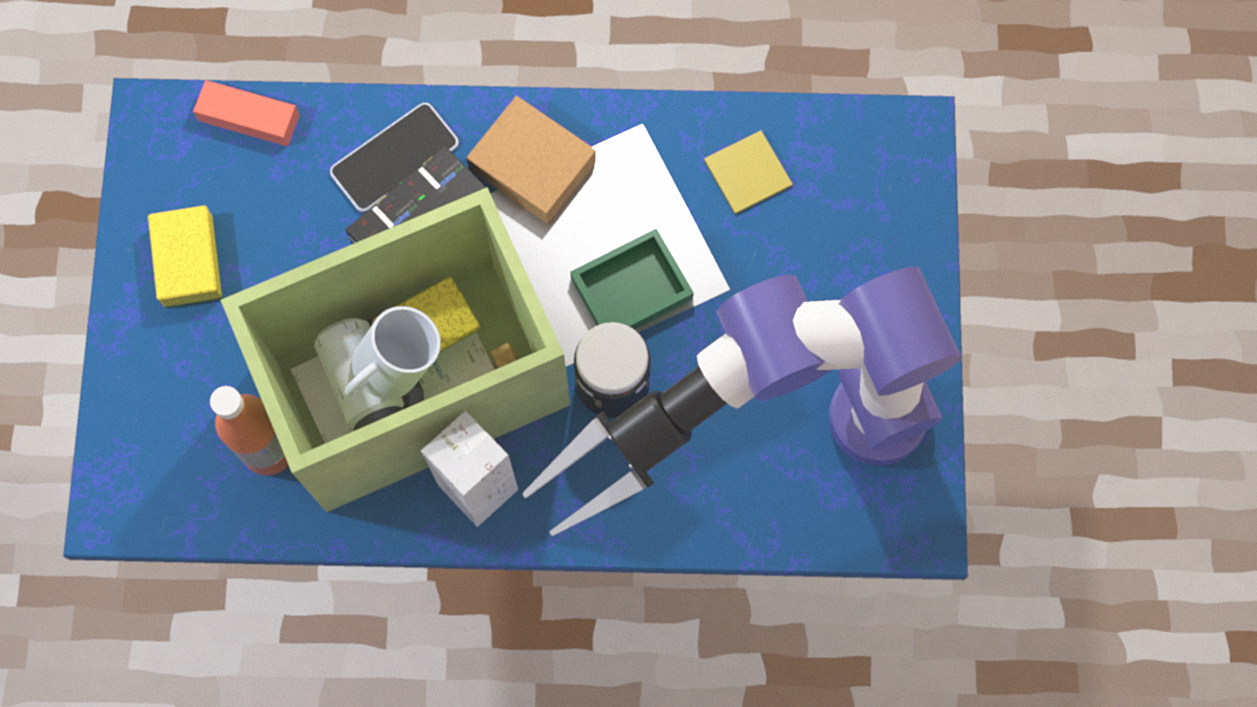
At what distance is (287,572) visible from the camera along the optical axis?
2.96m

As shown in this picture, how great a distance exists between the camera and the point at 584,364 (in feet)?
6.45

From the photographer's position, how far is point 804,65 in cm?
319.6

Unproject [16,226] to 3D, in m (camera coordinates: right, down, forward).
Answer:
(-1.050, -0.218, 3.112)

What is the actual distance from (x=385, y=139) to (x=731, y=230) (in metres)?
0.42

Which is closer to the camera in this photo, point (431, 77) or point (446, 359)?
point (446, 359)

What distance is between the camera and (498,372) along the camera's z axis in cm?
185.7

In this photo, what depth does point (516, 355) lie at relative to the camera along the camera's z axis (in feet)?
6.82

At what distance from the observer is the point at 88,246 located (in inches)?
122.15

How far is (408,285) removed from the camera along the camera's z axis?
2.04 m

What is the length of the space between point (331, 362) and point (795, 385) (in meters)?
0.55

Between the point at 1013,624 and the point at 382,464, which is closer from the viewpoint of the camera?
the point at 382,464

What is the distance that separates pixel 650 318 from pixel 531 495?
24.5 centimetres

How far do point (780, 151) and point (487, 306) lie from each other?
39.6 centimetres

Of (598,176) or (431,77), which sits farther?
(431,77)

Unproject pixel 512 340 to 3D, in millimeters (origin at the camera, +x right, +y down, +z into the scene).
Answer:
(-134, -15, 2091)

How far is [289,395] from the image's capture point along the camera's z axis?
6.733 ft
